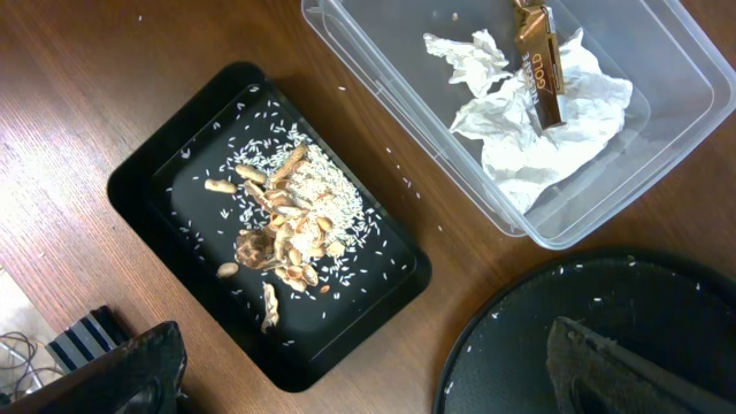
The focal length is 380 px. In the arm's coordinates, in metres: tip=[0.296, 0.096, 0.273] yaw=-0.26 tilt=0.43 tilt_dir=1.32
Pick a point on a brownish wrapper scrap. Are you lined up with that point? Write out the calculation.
Brownish wrapper scrap: at (537, 45)
Going straight down, the gripper lands at: (368, 236)
Error right in the picture: about 0.150 m
Error up in the picture: about 0.175 m
Picture right, in the arm's axes = (cos(yaw), sin(yaw)) = (cos(-0.26), sin(-0.26)) = (0.966, -0.257)
Picture up, in the arm's axes = (-sin(yaw), cos(yaw)) = (0.257, 0.966)
Move = error right * picture right + error up * picture up = 0.150 * (0.966, -0.257) + 0.175 * (0.257, 0.966) = (0.190, 0.130) m
Goal = tip + move = (0.296, 0.096) + (0.190, 0.130) = (0.486, 0.226) m
Distance to move = sqrt(0.190^2 + 0.130^2) = 0.230 m
Lined up (within 0.02 m)? 0.230 >= 0.02, so no
